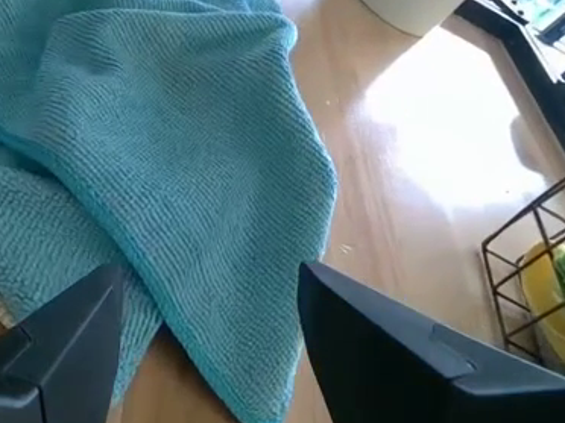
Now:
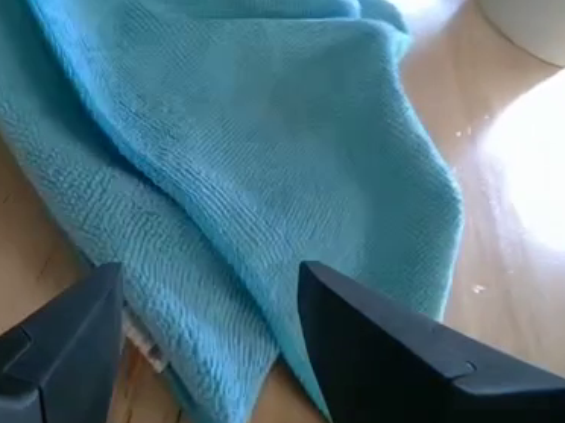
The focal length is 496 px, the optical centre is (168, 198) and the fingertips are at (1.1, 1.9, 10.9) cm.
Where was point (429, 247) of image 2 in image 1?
[309, 219]
